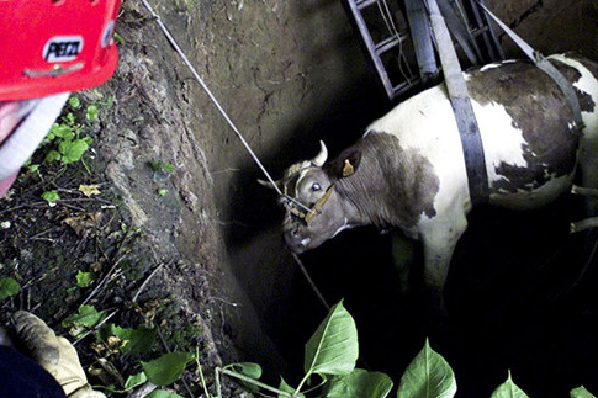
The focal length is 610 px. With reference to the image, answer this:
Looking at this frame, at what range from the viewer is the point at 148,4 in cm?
286

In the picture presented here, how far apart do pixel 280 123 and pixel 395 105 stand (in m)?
0.81

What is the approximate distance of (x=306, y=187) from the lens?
11.8 ft

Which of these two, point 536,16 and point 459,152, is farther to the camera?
point 536,16

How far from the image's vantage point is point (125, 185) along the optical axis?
2.38 metres

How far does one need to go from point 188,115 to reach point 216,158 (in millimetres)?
549

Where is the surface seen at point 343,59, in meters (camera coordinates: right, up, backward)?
(0.32, 1.00, -4.27)

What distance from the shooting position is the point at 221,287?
3.03 m

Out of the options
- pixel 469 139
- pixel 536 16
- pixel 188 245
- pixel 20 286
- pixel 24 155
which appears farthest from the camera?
pixel 536 16

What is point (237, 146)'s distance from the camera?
12.9 ft

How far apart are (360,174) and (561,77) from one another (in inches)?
57.0

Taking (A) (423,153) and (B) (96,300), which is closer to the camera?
(B) (96,300)

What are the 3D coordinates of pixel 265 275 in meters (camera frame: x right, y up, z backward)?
(-0.21, -0.51, -4.25)

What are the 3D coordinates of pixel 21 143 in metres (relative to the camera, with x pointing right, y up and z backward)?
(-0.61, 0.13, -1.44)

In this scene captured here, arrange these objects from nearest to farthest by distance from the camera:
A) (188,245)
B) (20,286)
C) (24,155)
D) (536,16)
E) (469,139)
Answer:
1. (24,155)
2. (20,286)
3. (188,245)
4. (469,139)
5. (536,16)

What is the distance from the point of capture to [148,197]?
2.43 metres

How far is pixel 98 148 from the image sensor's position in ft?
8.01

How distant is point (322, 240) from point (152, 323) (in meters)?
1.89

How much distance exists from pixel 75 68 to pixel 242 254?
261cm

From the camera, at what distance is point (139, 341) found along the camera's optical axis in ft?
5.95

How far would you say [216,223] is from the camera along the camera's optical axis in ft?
11.0

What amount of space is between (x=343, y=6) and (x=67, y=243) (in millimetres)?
2344

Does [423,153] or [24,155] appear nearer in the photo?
[24,155]
